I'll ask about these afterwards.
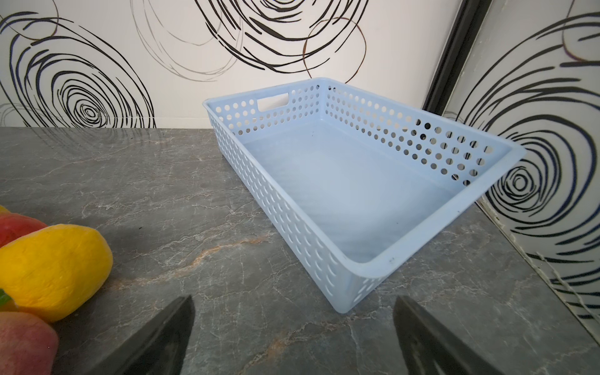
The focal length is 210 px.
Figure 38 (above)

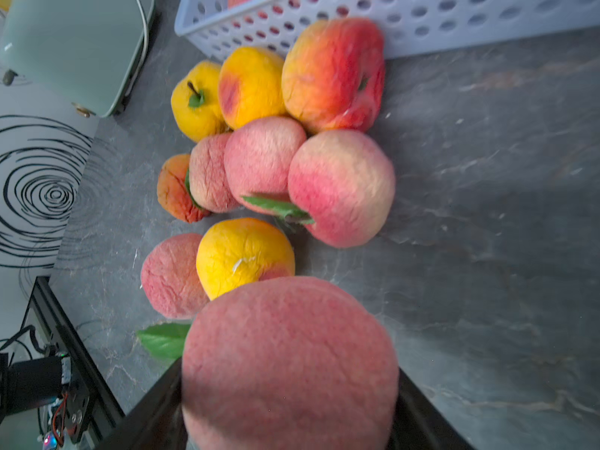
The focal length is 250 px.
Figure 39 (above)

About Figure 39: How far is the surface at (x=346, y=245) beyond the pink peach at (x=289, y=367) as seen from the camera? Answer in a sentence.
The depth of the surface at (x=346, y=245) exceeds that of the pink peach at (x=289, y=367) by 0.091m.
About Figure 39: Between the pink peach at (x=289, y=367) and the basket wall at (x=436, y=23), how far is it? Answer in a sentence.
The 3D distance between the basket wall at (x=436, y=23) and the pink peach at (x=289, y=367) comes to 0.199m.
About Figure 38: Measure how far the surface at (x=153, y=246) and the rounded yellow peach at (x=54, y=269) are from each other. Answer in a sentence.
The surface at (x=153, y=246) and the rounded yellow peach at (x=54, y=269) sit about 0.084m from each other.
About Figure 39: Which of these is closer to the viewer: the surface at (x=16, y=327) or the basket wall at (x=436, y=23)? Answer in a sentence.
Out of the surface at (x=16, y=327) and the basket wall at (x=436, y=23), closest to the camera is the basket wall at (x=436, y=23).
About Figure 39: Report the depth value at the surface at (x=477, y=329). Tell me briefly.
The surface at (x=477, y=329) lies at roughly 0.147m from the camera.
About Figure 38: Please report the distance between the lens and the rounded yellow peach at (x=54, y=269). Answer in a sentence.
The range from the camera to the rounded yellow peach at (x=54, y=269) is 0.150m.
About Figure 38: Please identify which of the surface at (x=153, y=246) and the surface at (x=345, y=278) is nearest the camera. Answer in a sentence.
Of the surface at (x=153, y=246) and the surface at (x=345, y=278), the one in front from the camera's view is the surface at (x=345, y=278).
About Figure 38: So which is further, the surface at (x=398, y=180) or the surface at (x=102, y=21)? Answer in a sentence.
Of the surface at (x=398, y=180) and the surface at (x=102, y=21), the more remote from the camera is the surface at (x=102, y=21).
